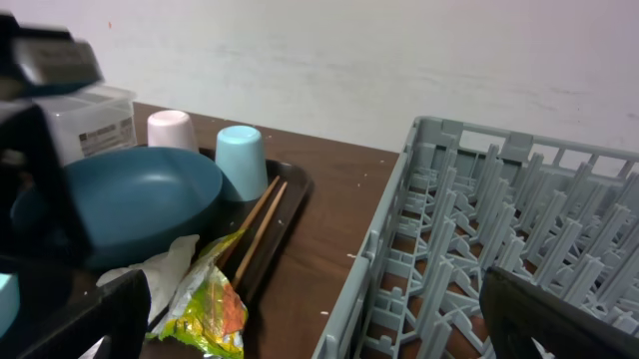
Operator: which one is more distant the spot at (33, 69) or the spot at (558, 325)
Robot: The spot at (33, 69).
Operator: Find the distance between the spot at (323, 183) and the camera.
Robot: 49.3 cm.
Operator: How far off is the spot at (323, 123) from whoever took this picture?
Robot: 64.1 cm.
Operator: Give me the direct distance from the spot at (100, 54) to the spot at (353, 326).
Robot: 84.9 cm.
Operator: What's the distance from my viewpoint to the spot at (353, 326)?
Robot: 19.4 cm.
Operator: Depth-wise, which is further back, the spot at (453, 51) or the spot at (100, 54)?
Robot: The spot at (100, 54).
